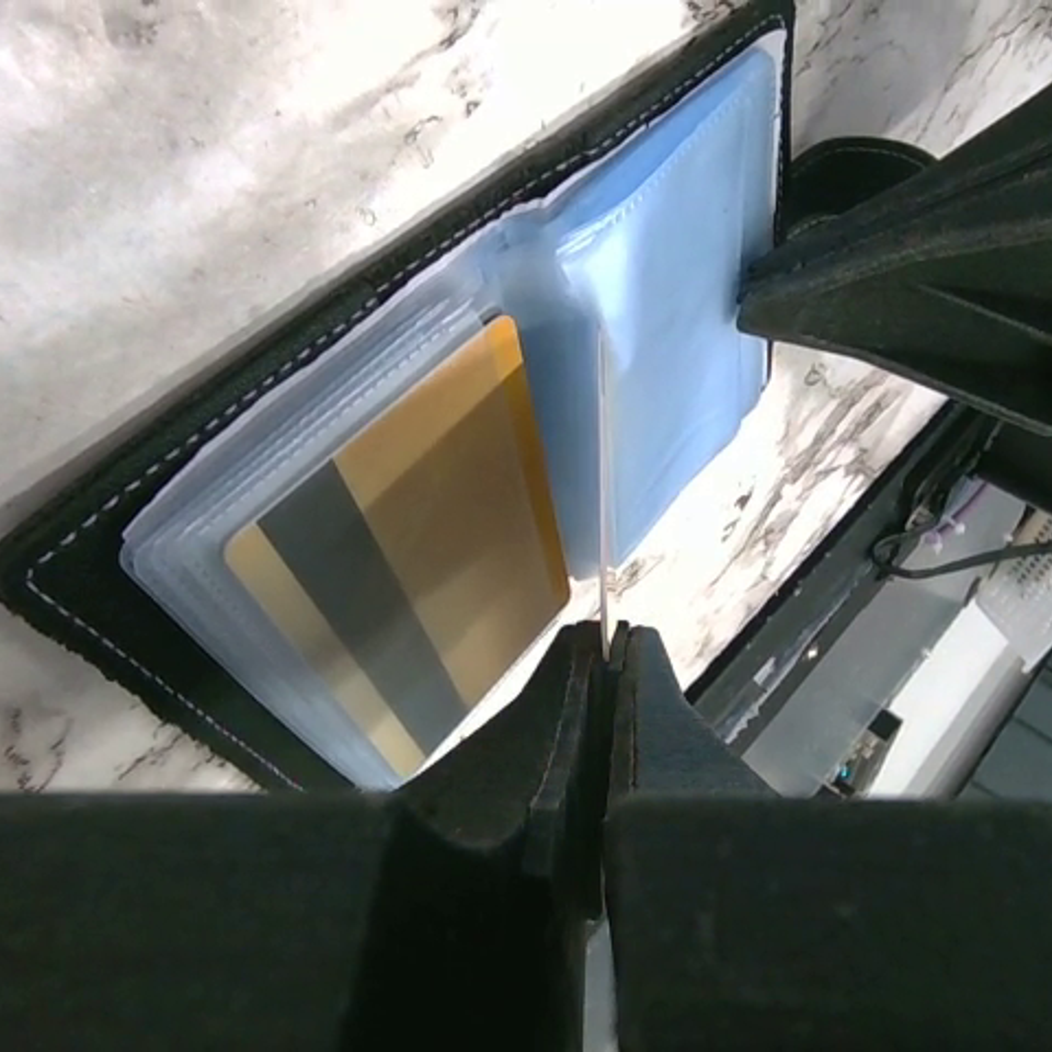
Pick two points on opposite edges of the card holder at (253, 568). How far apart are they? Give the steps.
True size ≈ 14.9 cm
Edges: (148, 703), (775, 209)
Apparent size = √((775 − 148)² + (703 − 209)²) = 798 px
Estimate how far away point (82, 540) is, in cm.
10.2
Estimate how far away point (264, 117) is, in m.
0.098
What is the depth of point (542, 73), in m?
0.126
